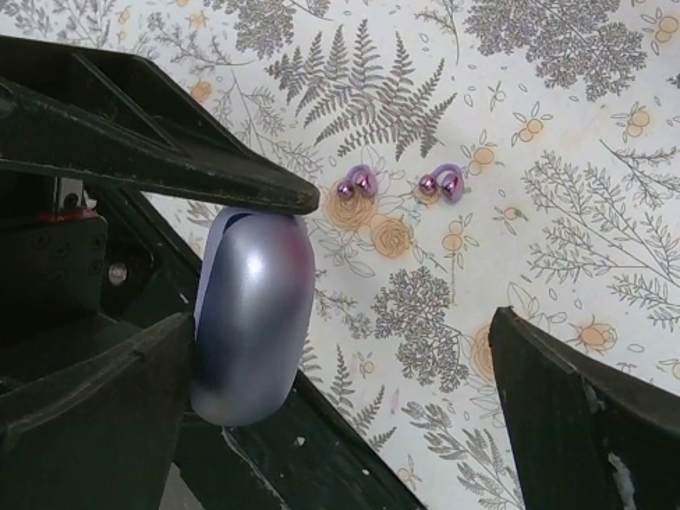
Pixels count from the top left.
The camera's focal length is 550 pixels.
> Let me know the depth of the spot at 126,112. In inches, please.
5.9in
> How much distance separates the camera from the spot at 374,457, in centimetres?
37.0cm
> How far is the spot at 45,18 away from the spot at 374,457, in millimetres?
532mm
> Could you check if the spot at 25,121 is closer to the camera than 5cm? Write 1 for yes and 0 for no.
0
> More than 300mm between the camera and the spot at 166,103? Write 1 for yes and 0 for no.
0
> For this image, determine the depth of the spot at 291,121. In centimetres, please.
42.4cm
